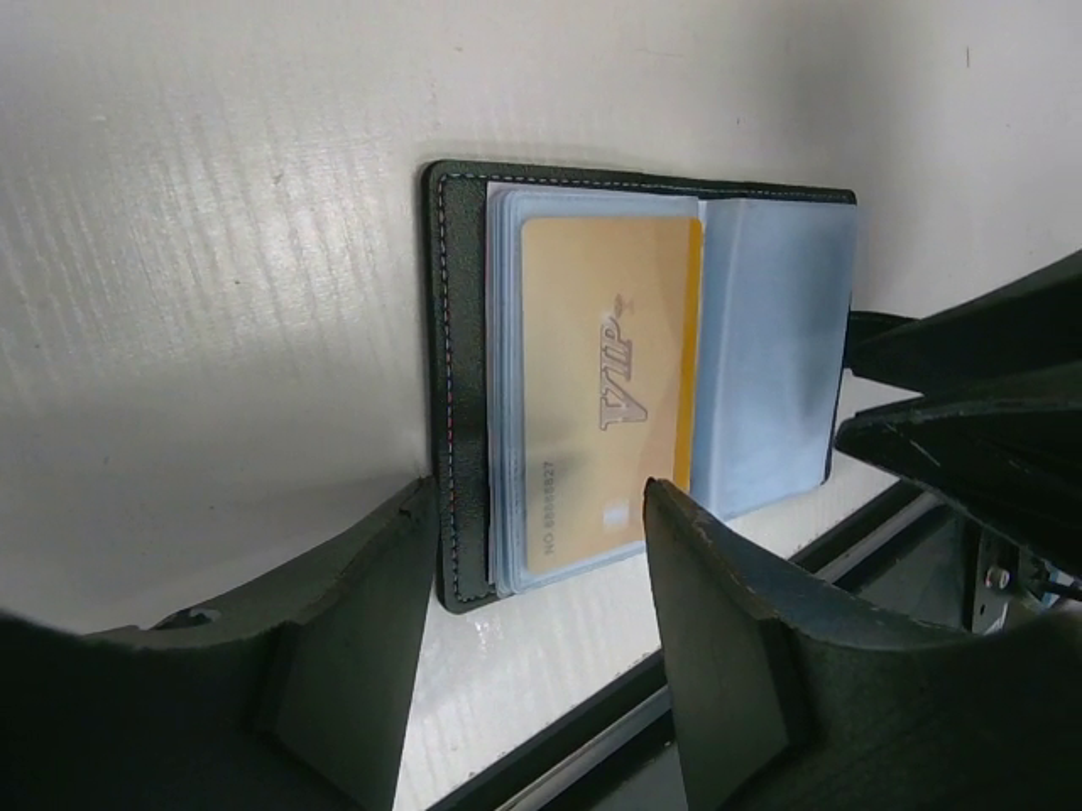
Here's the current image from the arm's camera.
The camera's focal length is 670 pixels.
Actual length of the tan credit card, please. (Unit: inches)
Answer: 3 inches
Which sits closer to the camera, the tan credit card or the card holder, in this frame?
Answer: The card holder
